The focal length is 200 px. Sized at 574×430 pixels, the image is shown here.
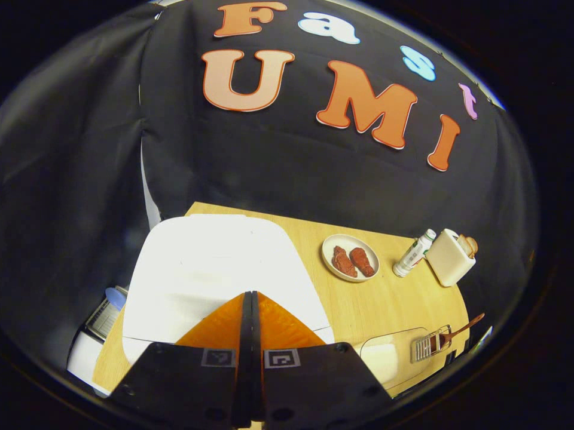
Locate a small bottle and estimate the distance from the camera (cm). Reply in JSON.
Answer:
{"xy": [414, 254], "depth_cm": 50.1}

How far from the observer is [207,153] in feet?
2.188

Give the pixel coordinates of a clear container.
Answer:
(424, 348)

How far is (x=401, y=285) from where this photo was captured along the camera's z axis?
1.715 feet

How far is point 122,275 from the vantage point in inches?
25.02

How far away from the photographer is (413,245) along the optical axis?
51.9 centimetres

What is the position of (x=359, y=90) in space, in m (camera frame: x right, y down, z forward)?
(0.261, -0.454, 0.467)

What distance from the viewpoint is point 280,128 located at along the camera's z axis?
586 millimetres

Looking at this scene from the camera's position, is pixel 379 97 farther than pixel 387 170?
No

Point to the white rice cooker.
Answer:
(214, 269)

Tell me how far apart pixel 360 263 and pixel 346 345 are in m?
0.528

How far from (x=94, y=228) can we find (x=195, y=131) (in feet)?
1.956

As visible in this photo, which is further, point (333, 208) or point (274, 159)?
point (333, 208)

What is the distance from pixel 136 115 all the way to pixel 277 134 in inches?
24.21

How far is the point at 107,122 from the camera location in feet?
1.220

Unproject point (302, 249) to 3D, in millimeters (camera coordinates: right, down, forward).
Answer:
(48, 116, 566)

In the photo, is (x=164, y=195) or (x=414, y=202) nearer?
(x=414, y=202)

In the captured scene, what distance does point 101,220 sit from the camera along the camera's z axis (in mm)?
470

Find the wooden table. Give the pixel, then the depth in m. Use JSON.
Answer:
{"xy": [382, 298], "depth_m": 0.463}

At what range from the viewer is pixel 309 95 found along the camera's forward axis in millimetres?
504

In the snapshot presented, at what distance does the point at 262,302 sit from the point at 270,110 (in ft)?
2.071
